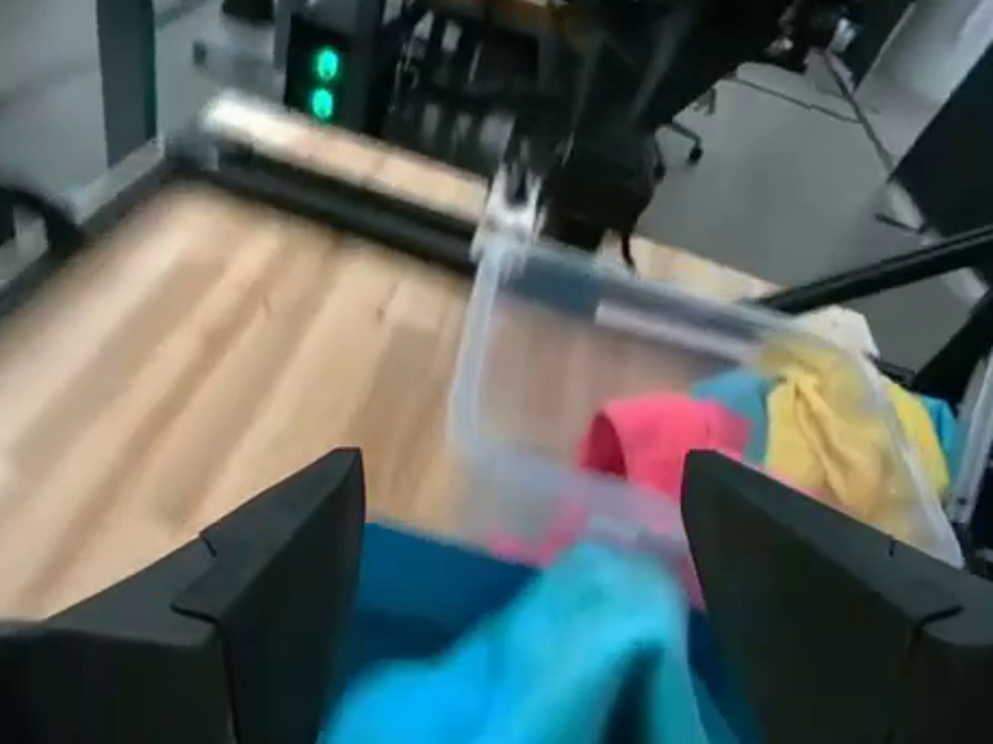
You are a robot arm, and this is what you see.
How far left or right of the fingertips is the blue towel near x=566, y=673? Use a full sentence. The arm's lateral step to align the jaws with the blue towel near x=566, y=673 is 2.5 cm right.
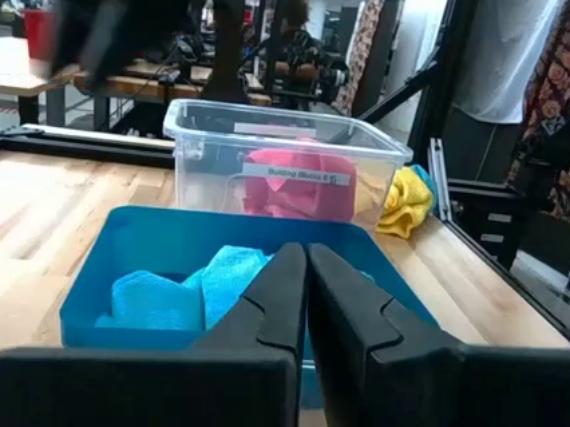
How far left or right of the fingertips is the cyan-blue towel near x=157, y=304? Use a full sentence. The arm's lateral step to align the jaws with the cyan-blue towel near x=157, y=304 is 9.5 cm left.
